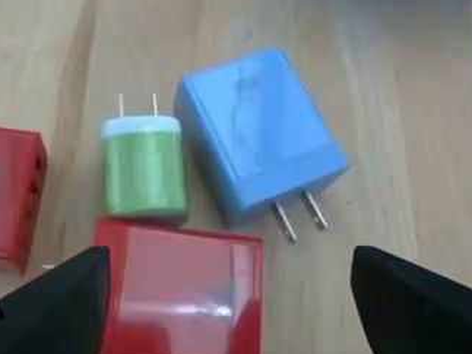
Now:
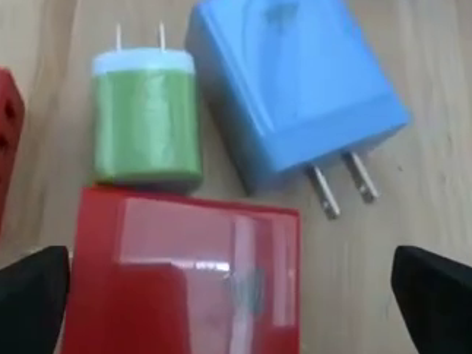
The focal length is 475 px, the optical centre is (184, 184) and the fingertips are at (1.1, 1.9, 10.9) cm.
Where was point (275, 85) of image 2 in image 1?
[244, 141]
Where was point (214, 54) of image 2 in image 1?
[196, 119]
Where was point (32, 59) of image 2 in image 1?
[53, 121]
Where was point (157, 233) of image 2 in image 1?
[154, 256]
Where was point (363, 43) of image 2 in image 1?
[312, 106]
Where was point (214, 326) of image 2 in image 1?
[197, 326]
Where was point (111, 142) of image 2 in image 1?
[118, 187]
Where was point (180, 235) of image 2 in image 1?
[172, 258]
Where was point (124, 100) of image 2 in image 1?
[127, 155]
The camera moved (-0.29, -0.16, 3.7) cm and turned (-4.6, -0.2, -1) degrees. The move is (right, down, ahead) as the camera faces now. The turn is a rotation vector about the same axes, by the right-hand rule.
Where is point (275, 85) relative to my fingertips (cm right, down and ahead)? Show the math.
Same point in image 1: (244, 141)
Lens distortion: small
Corrected for the turn = (244, 141) rotated by (4.6, 0.2, 1) degrees = (247, 103)
Parallax in x = 247 − 275 = -28 px
Pixels from centre = 247 − 184 = 63 px
Depth = (focal length × move right − pixels from centre × move ahead) ÷ parallax = (475 × (-0.29) − 63 × 3.7) ÷ (-28) = (-137.75 − 233.1) ÷ (-28) = -370.85 ÷ (-28) = 13.2 cm
Right of the camera = (x − centre x) × depth ÷ focal length = (275 − 184) × 13.2 ÷ 475 = 2.5 cm
Down from the camera = (y − centre y) × depth ÷ focal length = (85 − 184) × 13.2 ÷ 475 = -2.8 cm
From the fingertips = (right, down, depth) − fingertips = (2.5, -2.8, 13.2) − (1.1, 1.9, 10.9) = (1.4, -4.7, 2.3) cm
Between the fingers? no
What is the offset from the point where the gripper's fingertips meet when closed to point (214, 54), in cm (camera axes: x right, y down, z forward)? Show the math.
Same point in image 1: (196, 119)
Lens distortion: small
Corrected for the turn = (196, 119) rotated by (4.6, 0.2, 1) degrees = (199, 80)
Parallax in y = 80 − 54 = 26 px
Pixels from centre = 80 − 184 = -104 px
Depth = (focal length × move down − pixels from centre × move ahead) ÷ parallax = (475 × (-0.16) − (-104) × 3.7) ÷ 26 = (-76 − (-384.8)) ÷ 26 = 308.8 ÷ 26 = 11.9 cm
Right of the camera = (x − centre x) × depth ÷ focal length = (214 − 184) × 11.9 ÷ 475 = 0.8 cm
Down from the camera = (y − centre y) × depth ÷ focal length = (54 − 184) × 11.9 ÷ 475 = -3.3 cm
From the fingertips = (right, down, depth) − fingertips = (0.8, -3.3, 11.9) − (1.1, 1.9, 10.9) = (-0.3, -5.2, 1.0) cm
Between the fingers? no
